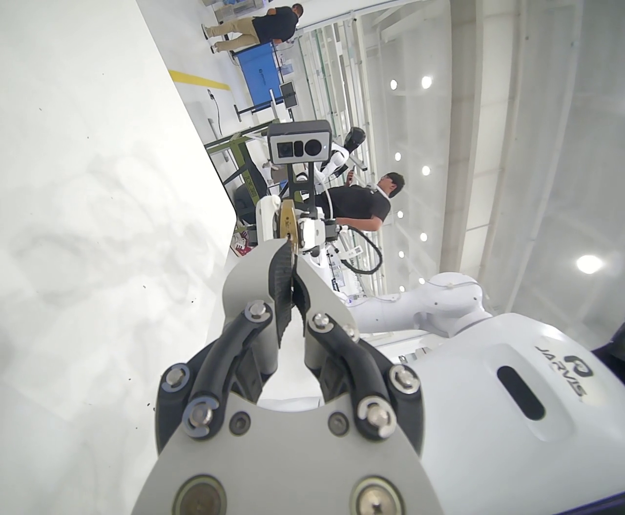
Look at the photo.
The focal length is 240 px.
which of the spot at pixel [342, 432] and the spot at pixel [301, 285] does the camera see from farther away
The spot at pixel [301, 285].
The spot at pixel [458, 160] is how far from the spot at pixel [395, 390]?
Approximately 181.3 in.
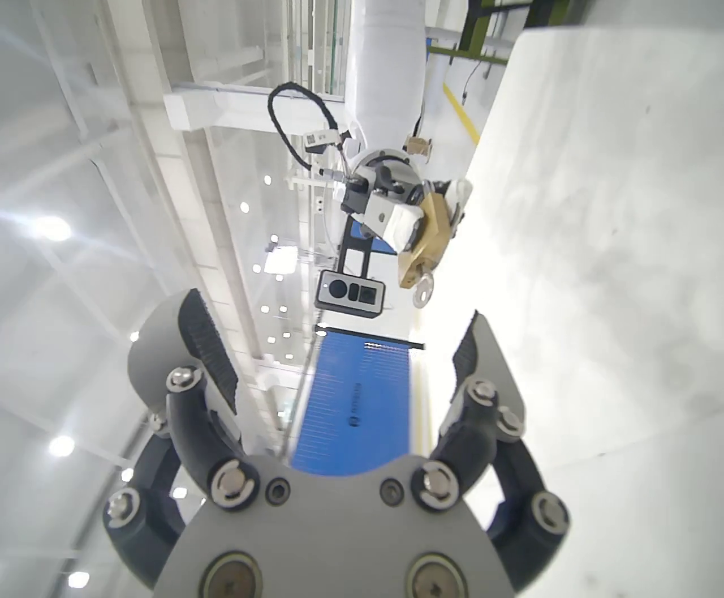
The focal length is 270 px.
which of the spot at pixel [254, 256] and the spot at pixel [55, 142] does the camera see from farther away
The spot at pixel [254, 256].
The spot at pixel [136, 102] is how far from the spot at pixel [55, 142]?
Approximately 42.5 in.
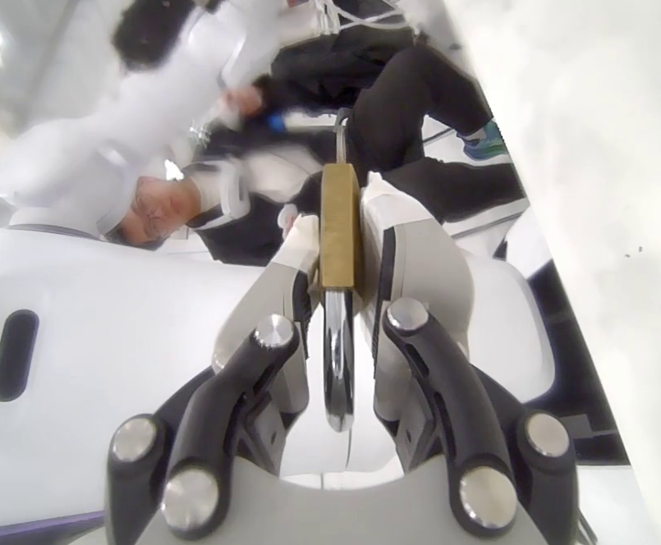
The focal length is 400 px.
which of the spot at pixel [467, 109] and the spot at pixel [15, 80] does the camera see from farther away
The spot at pixel [15, 80].
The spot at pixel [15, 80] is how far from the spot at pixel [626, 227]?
Approximately 220.4 in.
